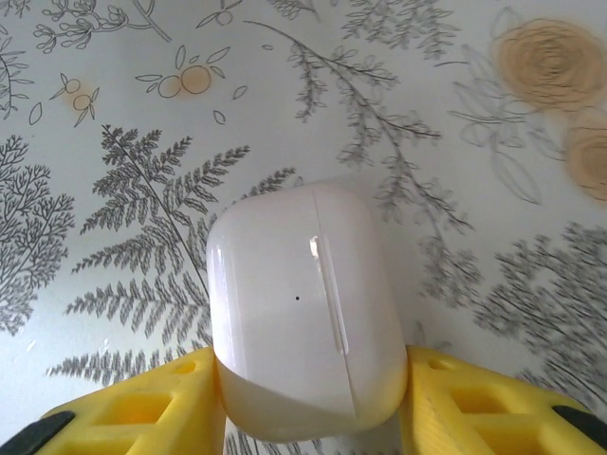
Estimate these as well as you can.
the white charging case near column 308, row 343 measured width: 1.7 in
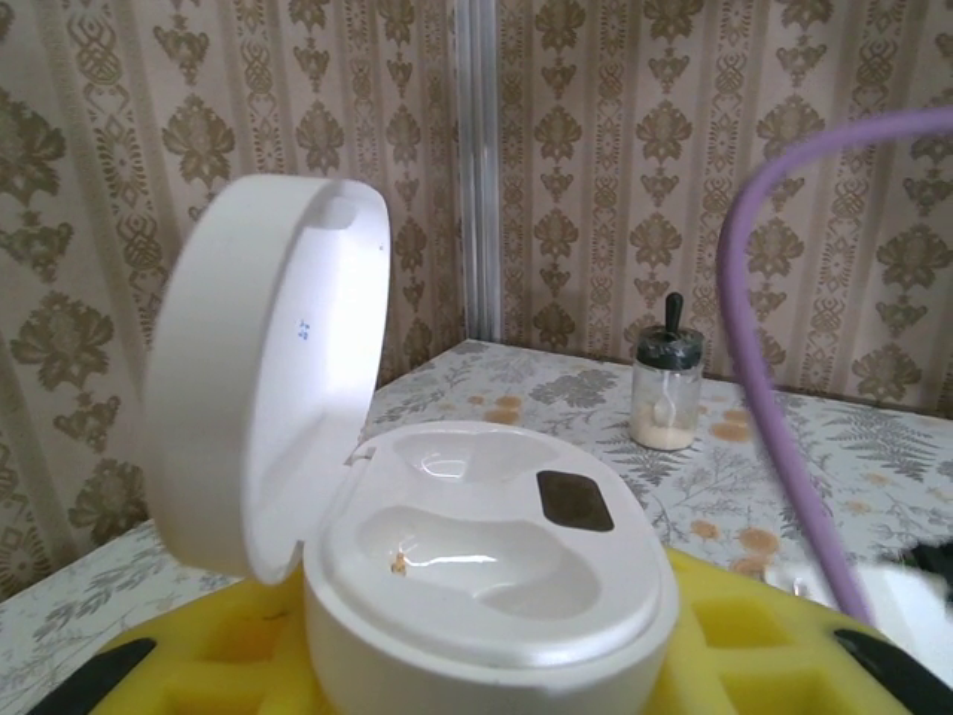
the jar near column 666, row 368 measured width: 2.4 in
